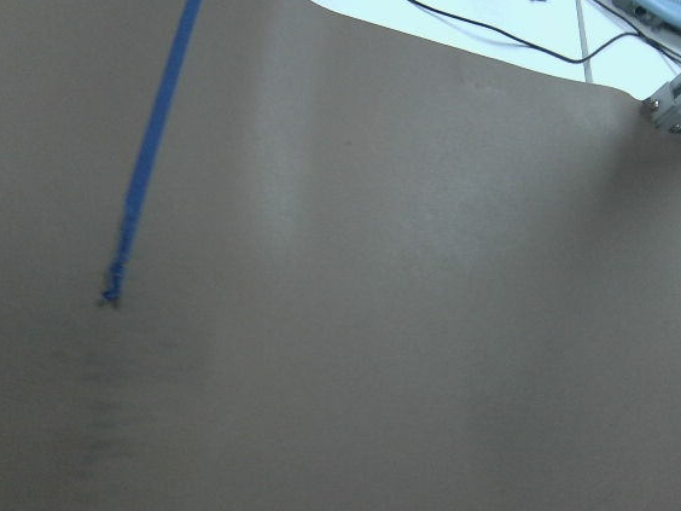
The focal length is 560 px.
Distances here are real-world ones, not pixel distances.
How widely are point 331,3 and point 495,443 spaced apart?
1.515 feet

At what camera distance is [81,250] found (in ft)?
0.975

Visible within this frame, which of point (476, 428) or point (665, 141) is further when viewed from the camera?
point (665, 141)

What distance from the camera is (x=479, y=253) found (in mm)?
364

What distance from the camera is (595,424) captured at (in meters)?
0.332

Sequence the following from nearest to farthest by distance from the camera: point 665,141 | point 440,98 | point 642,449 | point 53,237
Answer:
1. point 53,237
2. point 642,449
3. point 440,98
4. point 665,141

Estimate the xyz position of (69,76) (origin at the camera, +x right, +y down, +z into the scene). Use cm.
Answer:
(-16.6, -10.9, 34.0)

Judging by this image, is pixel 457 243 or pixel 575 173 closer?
pixel 457 243

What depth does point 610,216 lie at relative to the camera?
0.406 meters

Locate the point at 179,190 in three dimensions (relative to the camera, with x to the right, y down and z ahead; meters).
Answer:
(-0.094, -0.038, 0.327)

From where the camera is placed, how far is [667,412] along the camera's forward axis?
34.7 cm

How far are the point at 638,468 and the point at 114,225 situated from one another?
329 millimetres

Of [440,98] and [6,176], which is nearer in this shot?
[6,176]

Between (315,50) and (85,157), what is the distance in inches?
6.97

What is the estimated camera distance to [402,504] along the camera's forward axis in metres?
0.285

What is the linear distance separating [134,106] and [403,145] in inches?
6.92

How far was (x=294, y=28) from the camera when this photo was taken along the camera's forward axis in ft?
1.329

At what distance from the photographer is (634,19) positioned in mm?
696

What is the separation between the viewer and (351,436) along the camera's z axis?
0.293 meters

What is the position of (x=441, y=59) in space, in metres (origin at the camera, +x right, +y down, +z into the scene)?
(0.077, -0.150, 0.430)

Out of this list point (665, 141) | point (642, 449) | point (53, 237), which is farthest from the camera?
point (665, 141)

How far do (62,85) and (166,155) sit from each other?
0.077 metres

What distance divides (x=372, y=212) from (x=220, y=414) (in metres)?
0.154
